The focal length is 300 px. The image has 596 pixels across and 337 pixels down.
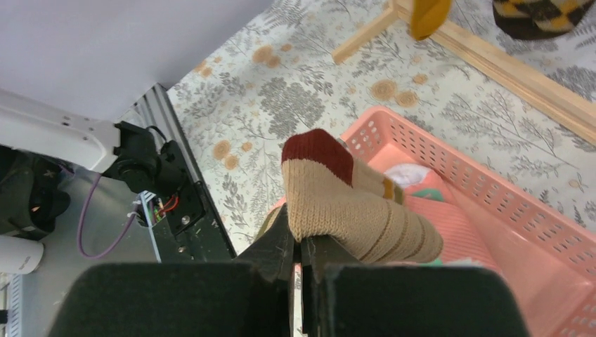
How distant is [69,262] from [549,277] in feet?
2.59

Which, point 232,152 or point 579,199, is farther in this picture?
point 232,152

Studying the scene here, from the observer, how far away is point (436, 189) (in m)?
0.36

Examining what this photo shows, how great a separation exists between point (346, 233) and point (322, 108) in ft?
1.39

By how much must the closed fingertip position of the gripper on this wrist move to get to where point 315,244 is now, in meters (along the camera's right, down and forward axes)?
(0.005, 0.004, -0.058)

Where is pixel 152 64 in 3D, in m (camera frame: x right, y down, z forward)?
(-0.345, -0.249, 0.699)

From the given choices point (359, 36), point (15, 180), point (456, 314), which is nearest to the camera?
point (456, 314)

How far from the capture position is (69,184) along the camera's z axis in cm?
71.3

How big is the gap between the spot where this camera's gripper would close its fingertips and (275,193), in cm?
33.5

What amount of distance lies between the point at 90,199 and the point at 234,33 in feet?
1.65

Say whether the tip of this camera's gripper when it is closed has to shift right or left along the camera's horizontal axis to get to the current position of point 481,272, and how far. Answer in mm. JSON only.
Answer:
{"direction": "right", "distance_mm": 21}

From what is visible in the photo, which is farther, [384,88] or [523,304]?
[384,88]

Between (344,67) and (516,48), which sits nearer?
(516,48)

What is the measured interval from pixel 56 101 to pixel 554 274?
0.90 metres

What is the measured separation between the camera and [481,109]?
404mm

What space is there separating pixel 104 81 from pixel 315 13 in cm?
48.8

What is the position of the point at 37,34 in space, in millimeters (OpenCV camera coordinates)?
(-486, -254, 555)

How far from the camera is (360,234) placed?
0.360 feet

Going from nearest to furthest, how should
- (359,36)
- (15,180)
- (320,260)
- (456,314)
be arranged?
(456,314), (320,260), (359,36), (15,180)

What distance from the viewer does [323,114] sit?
50.4 centimetres

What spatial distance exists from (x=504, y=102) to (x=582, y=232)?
20.7 centimetres

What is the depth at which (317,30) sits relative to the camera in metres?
0.59

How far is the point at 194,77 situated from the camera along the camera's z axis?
68.5 cm

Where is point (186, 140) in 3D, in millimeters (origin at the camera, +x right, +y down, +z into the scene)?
(-231, -63, 614)

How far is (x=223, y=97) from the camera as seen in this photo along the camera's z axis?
0.62 m

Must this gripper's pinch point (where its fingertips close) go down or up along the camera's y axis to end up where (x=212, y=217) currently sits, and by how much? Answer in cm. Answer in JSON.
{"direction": "down", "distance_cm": 5.9}

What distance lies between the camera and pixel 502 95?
40.1 centimetres
